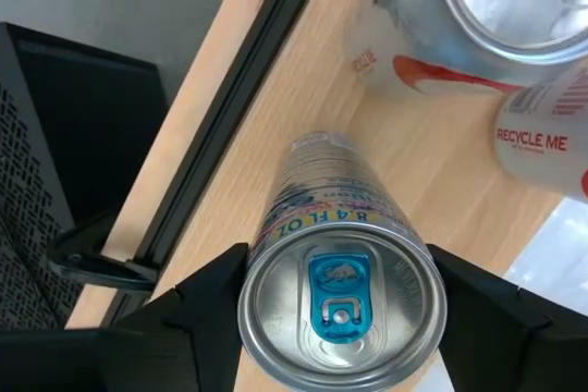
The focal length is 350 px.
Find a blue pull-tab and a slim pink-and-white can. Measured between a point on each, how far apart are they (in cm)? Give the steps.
Blue pull-tab: at (339, 270), depth ≈ 8.3 cm
Slim pink-and-white can: at (572, 126), depth ≈ 14.2 cm
Gap in the image plane ≈ 11.1 cm
Depth gap = 14.2 - 8.3 = 5.9 cm
Total distance = √(gap in the image plane² + depth gap²) = √(11.1² + 5.9²) = 12.6 cm
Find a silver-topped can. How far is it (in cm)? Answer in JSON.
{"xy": [344, 305], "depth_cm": 8.3}
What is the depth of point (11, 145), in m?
0.50
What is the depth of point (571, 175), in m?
0.15
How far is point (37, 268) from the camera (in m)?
0.55
